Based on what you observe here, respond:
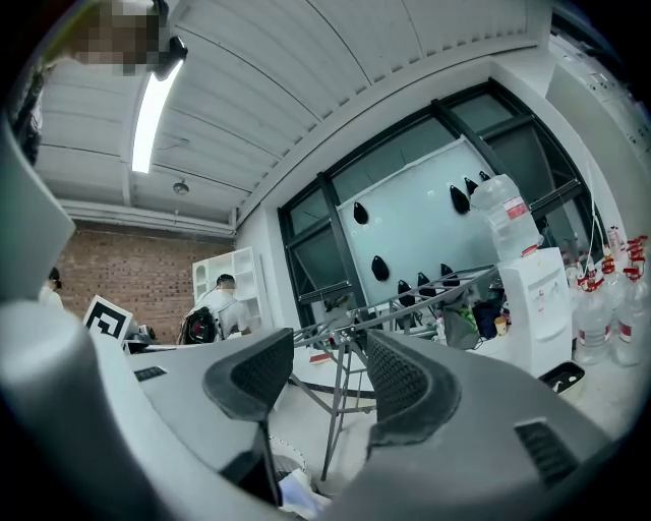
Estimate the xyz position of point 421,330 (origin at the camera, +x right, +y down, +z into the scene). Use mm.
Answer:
(946, 758, 1320)

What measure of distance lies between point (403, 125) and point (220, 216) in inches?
125.43

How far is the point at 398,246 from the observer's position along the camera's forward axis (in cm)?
140.6

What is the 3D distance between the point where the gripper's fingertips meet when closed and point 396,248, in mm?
1479

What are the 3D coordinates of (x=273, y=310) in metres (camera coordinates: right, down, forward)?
(-0.703, 0.746, 1.919)

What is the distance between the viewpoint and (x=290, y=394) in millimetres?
1395

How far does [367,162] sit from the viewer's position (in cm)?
172.8

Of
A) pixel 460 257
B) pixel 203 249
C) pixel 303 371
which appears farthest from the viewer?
pixel 203 249

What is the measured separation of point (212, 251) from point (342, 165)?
2540 mm

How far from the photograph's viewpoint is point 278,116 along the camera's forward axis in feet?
4.327

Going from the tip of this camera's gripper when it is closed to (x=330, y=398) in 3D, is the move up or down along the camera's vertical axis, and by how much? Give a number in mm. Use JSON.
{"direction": "down", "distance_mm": 1390}

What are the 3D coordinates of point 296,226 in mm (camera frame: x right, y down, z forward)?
(-476, -440, 2408)

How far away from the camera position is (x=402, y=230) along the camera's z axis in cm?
139.2

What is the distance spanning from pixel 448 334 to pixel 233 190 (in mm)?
3073

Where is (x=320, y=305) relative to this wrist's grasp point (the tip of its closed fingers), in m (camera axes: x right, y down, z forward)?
(-0.072, 0.662, 1.985)

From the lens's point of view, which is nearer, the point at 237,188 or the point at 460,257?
the point at 460,257

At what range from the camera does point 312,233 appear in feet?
6.465

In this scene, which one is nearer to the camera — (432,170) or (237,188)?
(432,170)

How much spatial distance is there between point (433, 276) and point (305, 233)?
153.6 cm

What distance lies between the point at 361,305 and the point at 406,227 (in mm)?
878

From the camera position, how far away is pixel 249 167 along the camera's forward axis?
1.847 m

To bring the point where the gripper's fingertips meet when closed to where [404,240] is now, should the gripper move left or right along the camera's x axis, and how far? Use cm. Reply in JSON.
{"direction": "right", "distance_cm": 73.9}

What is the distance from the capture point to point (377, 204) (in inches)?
60.97

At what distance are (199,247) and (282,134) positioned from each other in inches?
86.62

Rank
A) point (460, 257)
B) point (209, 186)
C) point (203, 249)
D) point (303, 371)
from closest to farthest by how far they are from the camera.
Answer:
point (460, 257), point (303, 371), point (209, 186), point (203, 249)

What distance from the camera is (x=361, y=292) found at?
1.522 metres

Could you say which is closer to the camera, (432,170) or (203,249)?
(432,170)
